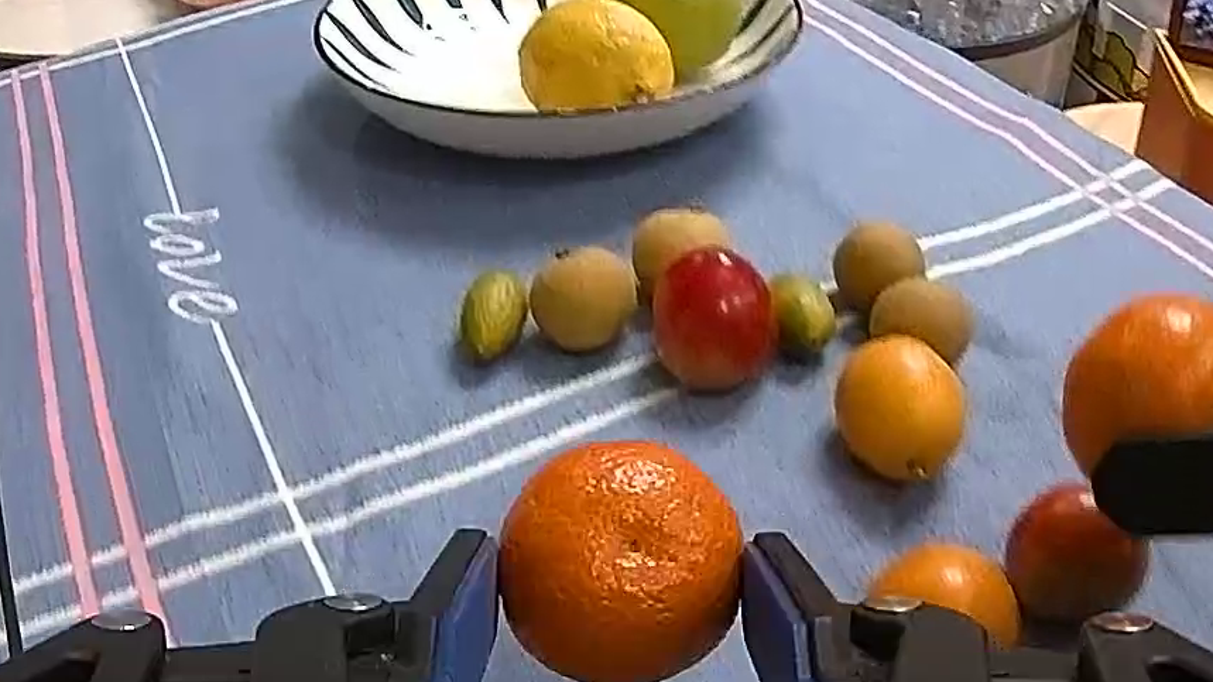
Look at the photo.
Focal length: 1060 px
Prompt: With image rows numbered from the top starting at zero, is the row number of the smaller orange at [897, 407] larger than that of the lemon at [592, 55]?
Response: Yes.

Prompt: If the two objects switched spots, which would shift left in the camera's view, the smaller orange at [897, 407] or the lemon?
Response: The smaller orange.

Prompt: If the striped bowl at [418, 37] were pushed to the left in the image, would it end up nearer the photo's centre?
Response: No.

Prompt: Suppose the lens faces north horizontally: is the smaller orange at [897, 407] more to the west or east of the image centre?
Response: East.

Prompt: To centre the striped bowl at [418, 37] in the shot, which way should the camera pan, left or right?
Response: Left.

